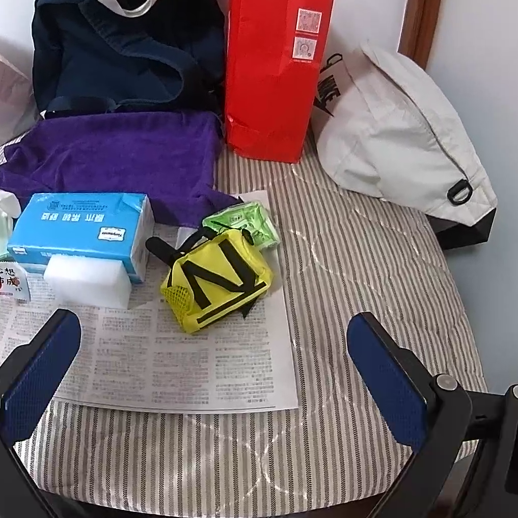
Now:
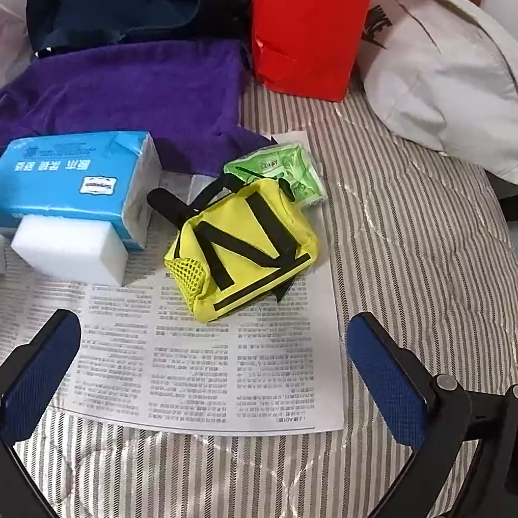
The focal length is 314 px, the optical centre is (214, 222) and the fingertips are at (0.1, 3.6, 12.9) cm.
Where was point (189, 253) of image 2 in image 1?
[178, 283]
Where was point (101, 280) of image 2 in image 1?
[111, 305]
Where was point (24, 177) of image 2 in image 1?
[50, 225]
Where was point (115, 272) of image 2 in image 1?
[123, 299]
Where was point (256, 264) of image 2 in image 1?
[226, 290]
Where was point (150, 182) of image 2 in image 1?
[147, 232]
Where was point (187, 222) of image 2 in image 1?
[176, 262]
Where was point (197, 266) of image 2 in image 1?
[185, 292]
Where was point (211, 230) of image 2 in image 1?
[194, 267]
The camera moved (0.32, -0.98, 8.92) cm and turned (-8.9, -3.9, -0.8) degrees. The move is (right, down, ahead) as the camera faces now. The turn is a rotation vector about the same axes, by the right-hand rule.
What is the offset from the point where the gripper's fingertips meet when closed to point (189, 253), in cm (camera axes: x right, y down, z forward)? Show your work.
Same point in image 1: (178, 283)
Lens distortion: small
With the camera's turn undone = (178, 283) rotated by (8.9, 3.9, 0.8) degrees = (200, 233)
Disparity in y = 233 − 253 = -20 px
Pixels from centre = 233 − 222 = 11 px
Depth = (focal length × move down − pixels from centre × move ahead) ÷ disparity = (314 × (-0.98) − 11 × 8.92) ÷ (-20) = (-307.72 − 98.12) ÷ (-20) = -405.84 ÷ (-20) = 20.3 cm
Right of the camera = (x − centre x) × depth ÷ focal length = (189 − 214) × 20.3 ÷ 314 = -1.6 cm
Down from the camera = (y − centre y) × depth ÷ focal length = (253 − 222) × 20.3 ÷ 314 = 2.0 cm
Offset = (right, down, depth) − fingertips = (-1.6, 2.0, 20.3) − (0.1, 3.6, 12.9) = (-1.7, -1.6, 7.4) cm
Between the fingers? no
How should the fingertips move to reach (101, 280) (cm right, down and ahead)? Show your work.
Same point in image 1: (111, 305)
Lens distortion: small
With the camera's turn undone = (111, 305) rotated by (8.9, 3.9, 0.8) degrees = (136, 252)
Disparity in x = 136 − 101 = 35 px
Pixels from centre = 136 − 214 = -78 px
Depth = (focal length × move right − pixels from centre × move ahead) ÷ disparity = (314 × 0.32 − (-78) × 8.92) ÷ 35 = (100.48 − (-695.76)) ÷ 35 = 796.24 ÷ 35 = 22.7 cm
Right of the camera ≈ -8.7 cm
Down from the camera ≈ 4.4 cm
Offset = (right, down, depth) − fingertips = (-8.7, 4.4, 22.7) − (0.1, 3.6, 12.9) = (-8.8, 0.8, 9.8) cm
Between the fingers? no
